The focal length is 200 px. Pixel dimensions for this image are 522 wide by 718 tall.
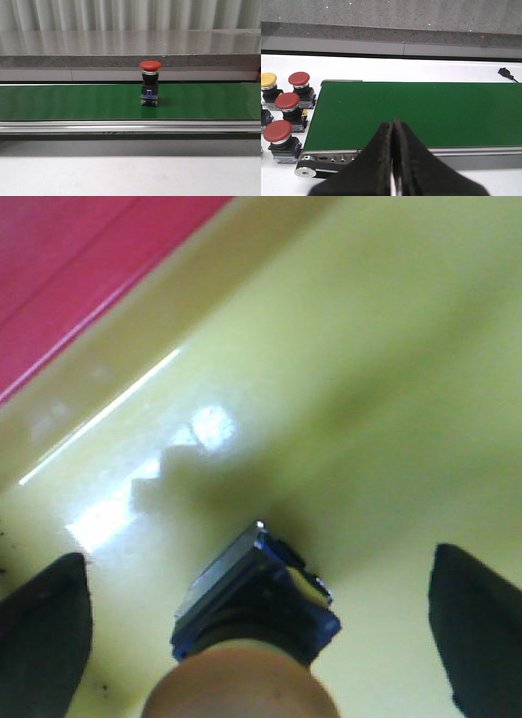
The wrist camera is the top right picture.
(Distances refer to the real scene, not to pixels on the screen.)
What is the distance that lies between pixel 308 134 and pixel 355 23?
0.32m

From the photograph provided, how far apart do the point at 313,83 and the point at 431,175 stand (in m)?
0.46

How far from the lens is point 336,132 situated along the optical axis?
1.006ft

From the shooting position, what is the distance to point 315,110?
1.105ft

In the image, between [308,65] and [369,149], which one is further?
[308,65]

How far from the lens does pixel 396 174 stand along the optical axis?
0.11 meters

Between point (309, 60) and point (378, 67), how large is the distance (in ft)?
0.62

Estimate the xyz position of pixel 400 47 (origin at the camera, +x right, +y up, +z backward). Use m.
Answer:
(0.025, 0.118, -0.565)

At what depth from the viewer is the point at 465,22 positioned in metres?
0.58

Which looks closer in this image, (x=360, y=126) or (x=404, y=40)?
(x=360, y=126)

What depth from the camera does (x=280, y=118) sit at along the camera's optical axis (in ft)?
1.33

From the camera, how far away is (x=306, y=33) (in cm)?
52.2

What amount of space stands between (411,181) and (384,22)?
0.52 metres

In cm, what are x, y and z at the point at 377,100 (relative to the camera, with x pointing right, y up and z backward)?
(-2.7, -2.0, -36.1)

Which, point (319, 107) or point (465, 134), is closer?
point (465, 134)

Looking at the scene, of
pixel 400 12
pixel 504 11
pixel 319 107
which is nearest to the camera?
pixel 319 107

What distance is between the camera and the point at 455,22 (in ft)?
1.89

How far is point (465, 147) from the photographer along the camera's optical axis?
302 mm

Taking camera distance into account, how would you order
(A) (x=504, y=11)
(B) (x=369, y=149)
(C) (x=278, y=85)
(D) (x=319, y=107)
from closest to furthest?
(B) (x=369, y=149), (D) (x=319, y=107), (C) (x=278, y=85), (A) (x=504, y=11)

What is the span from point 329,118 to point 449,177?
0.940 feet

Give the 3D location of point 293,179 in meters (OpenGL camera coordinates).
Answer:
(-0.156, -0.143, -0.319)

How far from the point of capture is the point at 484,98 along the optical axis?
0.38 metres

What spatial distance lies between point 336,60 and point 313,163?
0.34 meters
